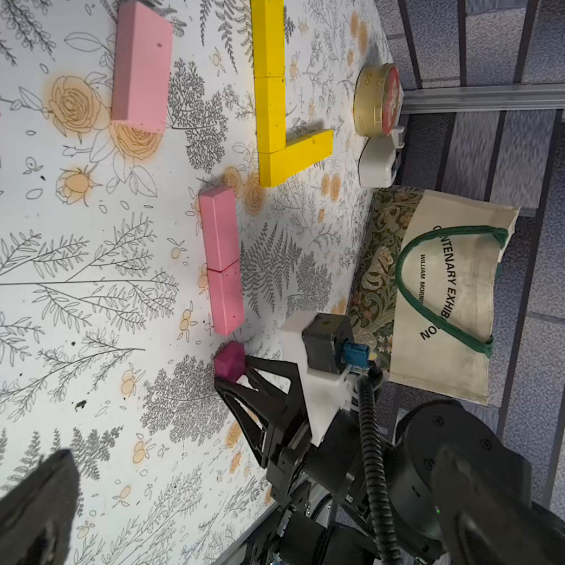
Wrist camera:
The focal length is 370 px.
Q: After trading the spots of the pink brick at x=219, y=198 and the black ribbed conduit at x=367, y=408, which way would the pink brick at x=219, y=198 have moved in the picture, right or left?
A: right
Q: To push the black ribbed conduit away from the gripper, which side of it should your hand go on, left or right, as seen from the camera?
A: left
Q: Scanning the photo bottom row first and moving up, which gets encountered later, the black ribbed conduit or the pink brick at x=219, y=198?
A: the pink brick
